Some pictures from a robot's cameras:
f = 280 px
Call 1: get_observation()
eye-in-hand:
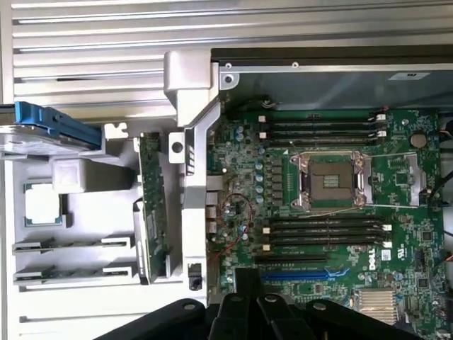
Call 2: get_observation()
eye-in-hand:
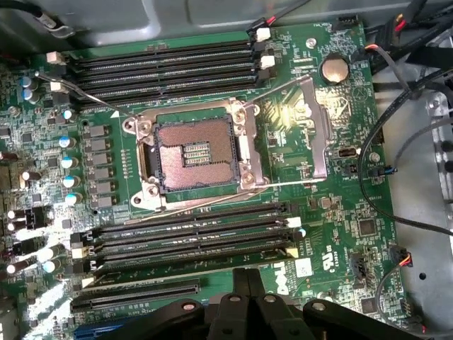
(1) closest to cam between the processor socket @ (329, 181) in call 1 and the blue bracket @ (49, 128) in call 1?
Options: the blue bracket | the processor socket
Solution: the blue bracket
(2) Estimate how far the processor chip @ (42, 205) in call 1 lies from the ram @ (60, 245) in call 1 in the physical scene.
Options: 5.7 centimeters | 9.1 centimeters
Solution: 5.7 centimeters
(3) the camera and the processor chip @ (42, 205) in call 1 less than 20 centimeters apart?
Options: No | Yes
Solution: No
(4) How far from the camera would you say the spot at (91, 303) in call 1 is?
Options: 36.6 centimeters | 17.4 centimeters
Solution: 36.6 centimeters
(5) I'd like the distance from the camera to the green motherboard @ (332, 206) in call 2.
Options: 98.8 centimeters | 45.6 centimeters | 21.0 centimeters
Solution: 21.0 centimeters
